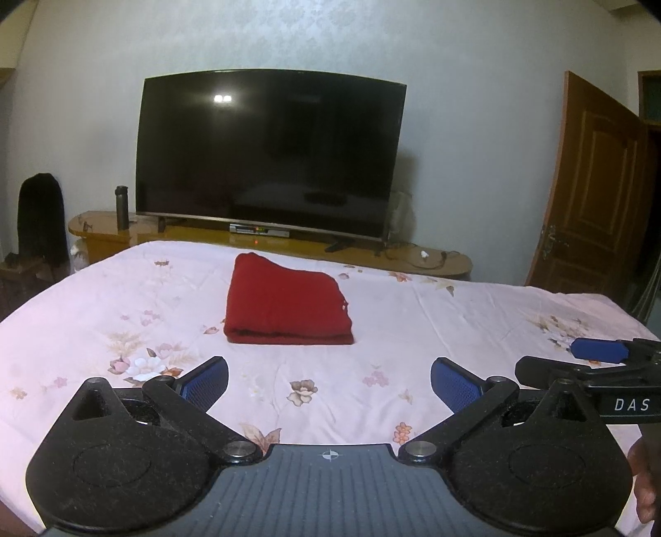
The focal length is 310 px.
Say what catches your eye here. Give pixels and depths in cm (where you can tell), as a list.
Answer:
- red garment (284, 303): 55.9 cm
- wooden door (595, 186)
- bed (454, 314): 70.8 cm

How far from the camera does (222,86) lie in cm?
100.1

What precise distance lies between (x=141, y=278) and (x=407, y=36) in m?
1.57

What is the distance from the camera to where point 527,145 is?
1.36 m

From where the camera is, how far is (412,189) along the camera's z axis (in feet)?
4.90

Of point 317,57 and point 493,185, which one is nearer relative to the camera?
point 317,57

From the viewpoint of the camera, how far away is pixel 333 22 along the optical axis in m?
1.10

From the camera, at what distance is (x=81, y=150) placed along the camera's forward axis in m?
1.23

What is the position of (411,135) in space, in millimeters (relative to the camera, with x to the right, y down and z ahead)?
(397, -738, 1379)

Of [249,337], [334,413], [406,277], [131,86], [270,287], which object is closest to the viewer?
[334,413]

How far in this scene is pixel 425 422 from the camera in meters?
0.39

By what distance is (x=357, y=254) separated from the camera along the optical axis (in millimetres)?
1308

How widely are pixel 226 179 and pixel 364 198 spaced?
1.894 ft

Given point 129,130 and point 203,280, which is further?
point 129,130

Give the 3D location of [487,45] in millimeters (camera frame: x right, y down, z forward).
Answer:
(846, -1296, 1136)

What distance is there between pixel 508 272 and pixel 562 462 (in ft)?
6.34

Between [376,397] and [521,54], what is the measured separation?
1923 mm

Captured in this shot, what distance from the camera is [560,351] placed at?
60.0cm
